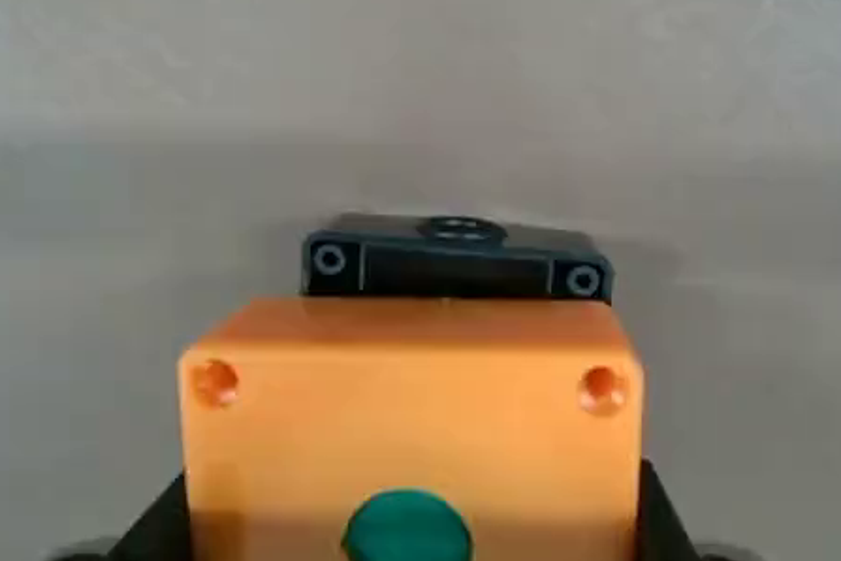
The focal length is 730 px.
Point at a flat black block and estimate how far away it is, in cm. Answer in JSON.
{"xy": [456, 260], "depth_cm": 16.1}
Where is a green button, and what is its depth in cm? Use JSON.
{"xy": [409, 539], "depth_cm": 12.4}
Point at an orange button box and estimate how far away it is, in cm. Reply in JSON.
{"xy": [409, 492], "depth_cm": 12.3}
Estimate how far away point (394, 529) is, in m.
0.124
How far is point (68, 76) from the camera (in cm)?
18.7
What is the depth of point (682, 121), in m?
0.185
